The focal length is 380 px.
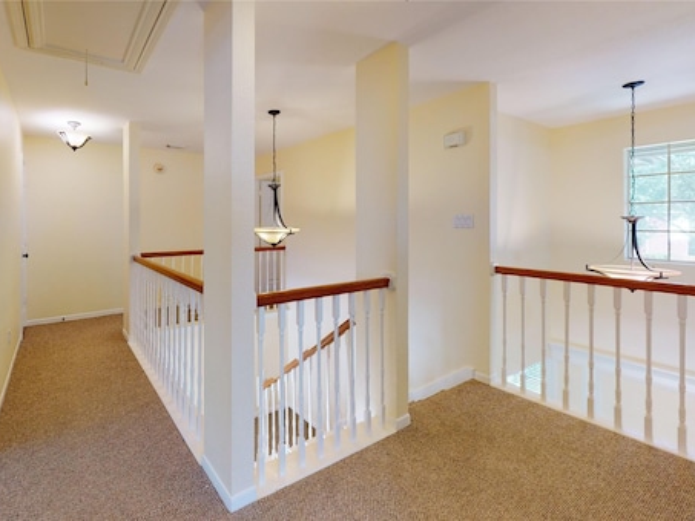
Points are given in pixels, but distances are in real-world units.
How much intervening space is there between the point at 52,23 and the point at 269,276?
394 cm

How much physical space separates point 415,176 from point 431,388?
1.93 m

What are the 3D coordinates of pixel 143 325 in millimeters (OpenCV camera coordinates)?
(-1916, 608, 3325)

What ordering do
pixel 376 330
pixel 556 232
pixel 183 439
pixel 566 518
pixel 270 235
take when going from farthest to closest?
pixel 556 232 → pixel 270 235 → pixel 376 330 → pixel 183 439 → pixel 566 518

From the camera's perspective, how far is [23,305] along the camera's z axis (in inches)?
158

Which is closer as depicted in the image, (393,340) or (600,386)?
(393,340)

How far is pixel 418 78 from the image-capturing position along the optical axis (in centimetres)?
297

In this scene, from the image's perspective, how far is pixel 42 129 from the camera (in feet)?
12.5

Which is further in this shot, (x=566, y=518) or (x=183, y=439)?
(x=183, y=439)

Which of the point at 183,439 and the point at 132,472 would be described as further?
the point at 183,439

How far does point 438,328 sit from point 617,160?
2.62 metres

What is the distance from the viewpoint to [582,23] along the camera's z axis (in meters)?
2.28

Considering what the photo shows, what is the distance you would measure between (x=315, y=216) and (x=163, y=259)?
2.10 meters

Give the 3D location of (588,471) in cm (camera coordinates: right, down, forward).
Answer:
(113, 101, 195)

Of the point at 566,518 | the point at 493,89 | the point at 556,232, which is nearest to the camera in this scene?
the point at 566,518

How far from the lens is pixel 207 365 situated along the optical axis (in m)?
1.75

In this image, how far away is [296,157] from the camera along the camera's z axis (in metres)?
5.26

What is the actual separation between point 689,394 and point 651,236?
1.50 m

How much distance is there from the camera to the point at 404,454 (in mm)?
2029

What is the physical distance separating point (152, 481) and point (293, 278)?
12.6 ft

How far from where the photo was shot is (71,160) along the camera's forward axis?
4.46 meters

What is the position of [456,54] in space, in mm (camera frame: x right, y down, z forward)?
(695, -1358, 2584)

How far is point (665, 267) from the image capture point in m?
4.03
